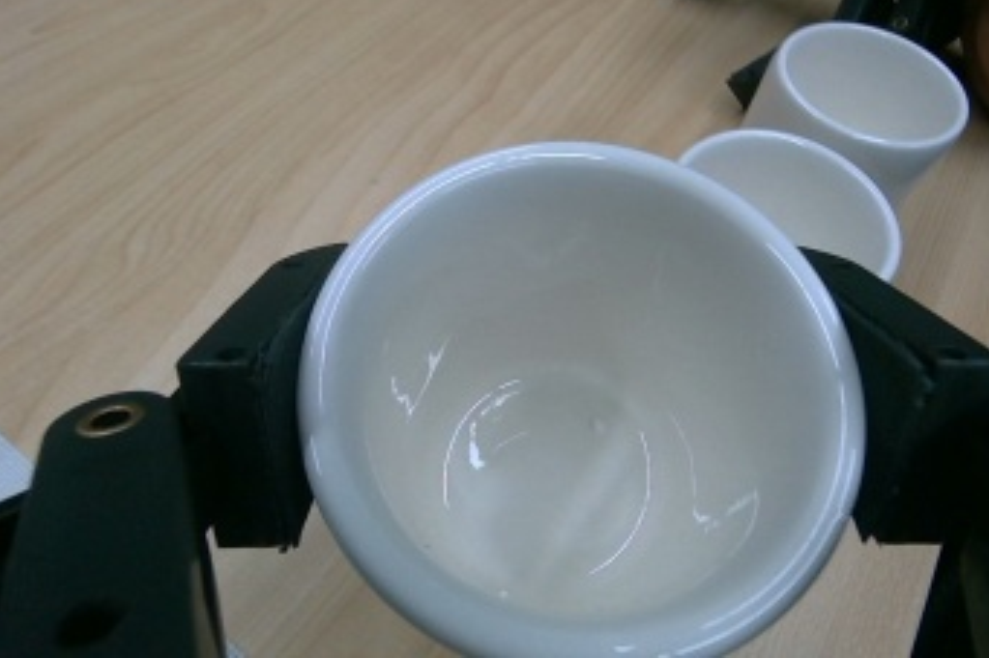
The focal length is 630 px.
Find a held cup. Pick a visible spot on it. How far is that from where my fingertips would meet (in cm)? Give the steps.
Where the fingertips would meet: at (547, 283), depth ~ 10.8 cm
Held cup: at (810, 195), depth ~ 18.6 cm
Forward = object depth - fingertip depth = 18.6 - 10.8 = 7.8 cm
Right of the fingertips ~ 8.2 cm
Down from the fingertips ~ -2.9 cm
Straight-line distance = sqrt(forward**2 + right**2 + down**2) = sqrt(7.8**2 + 8.2**2 + (-2.9)**2) = 11.7 cm
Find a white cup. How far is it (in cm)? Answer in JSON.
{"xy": [587, 442], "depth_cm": 10.3}
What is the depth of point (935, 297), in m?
0.246
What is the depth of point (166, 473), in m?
0.064
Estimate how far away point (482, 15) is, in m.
0.320
